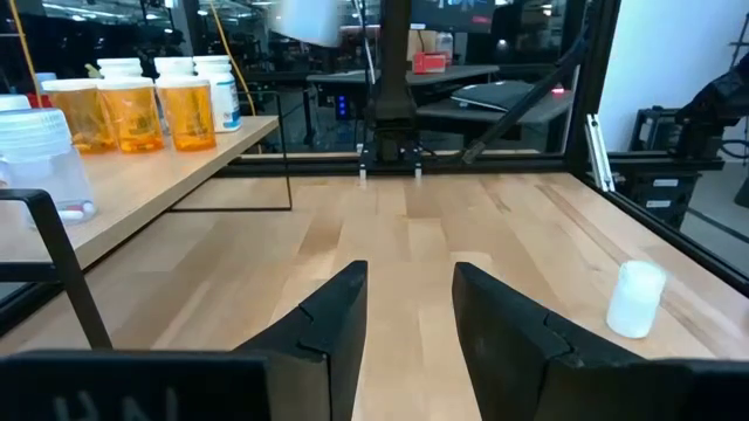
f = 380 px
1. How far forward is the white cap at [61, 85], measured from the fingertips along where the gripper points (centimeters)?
26.3
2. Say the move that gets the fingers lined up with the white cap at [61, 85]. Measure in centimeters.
left by 29.9, up by 4.9
